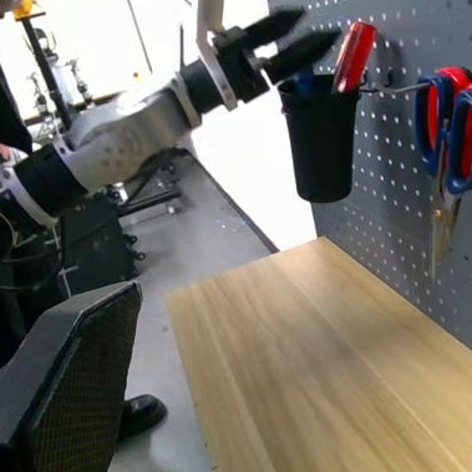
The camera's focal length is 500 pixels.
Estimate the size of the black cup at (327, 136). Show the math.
Actual size ≈ 12.6 cm
Endpoints: (316, 76), (339, 199)
Size in the image = sqrt((339 - 316)^2 + (199 - 76)^2) = 125 px
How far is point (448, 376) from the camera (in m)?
0.474
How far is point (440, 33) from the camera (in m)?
0.384
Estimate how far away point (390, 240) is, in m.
0.598
